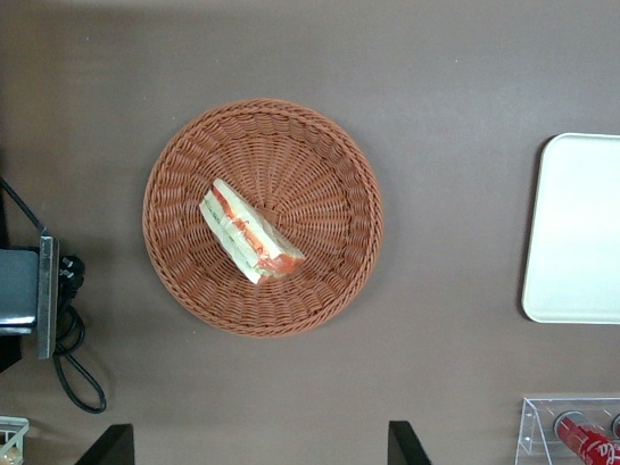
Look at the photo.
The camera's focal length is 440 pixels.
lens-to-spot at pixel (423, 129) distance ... 57.7 centimeters
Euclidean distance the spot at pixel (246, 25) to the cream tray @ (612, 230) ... 56.1 centimeters
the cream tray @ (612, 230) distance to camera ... 59.8 centimeters
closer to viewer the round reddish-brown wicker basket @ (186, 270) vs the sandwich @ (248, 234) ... The sandwich
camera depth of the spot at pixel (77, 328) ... 60.7 centimeters
